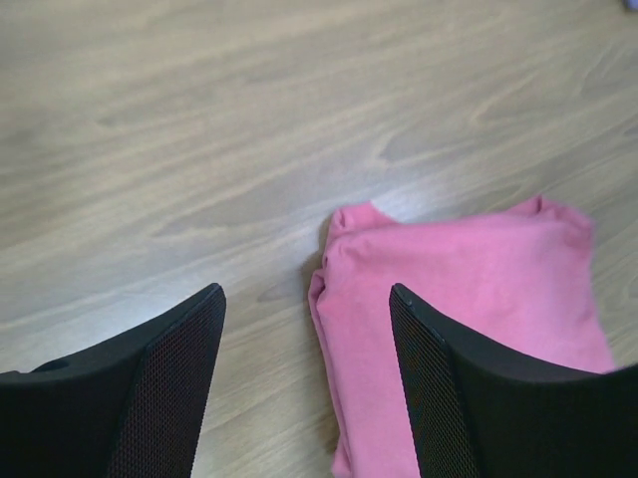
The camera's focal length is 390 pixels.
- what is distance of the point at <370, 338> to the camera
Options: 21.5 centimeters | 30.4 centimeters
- 30.4 centimeters
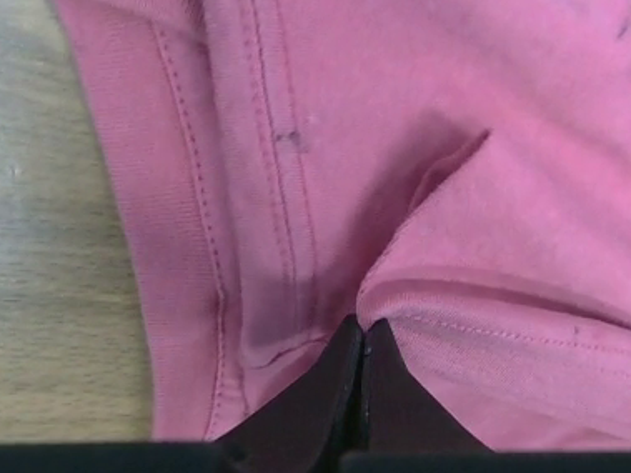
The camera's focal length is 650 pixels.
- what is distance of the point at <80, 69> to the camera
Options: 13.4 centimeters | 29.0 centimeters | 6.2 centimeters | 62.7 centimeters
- 13.4 centimeters
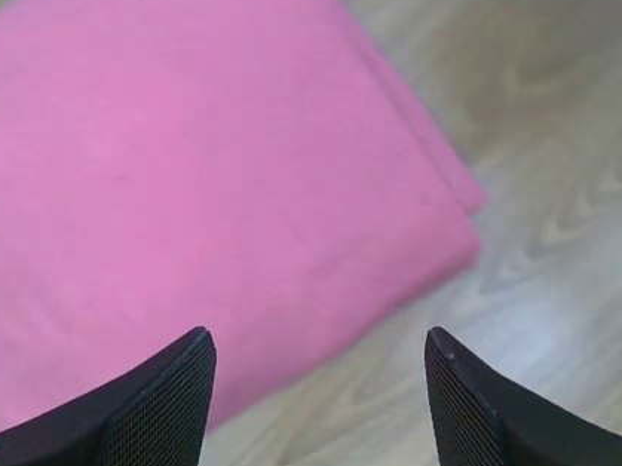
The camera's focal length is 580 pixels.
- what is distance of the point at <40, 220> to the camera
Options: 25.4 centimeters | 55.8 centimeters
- 25.4 centimeters
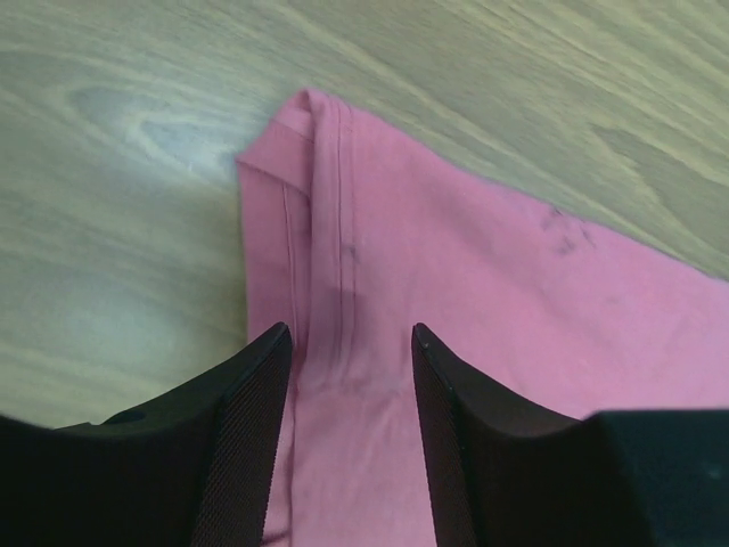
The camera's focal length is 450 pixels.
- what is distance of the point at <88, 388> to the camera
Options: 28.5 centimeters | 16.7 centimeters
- 16.7 centimeters
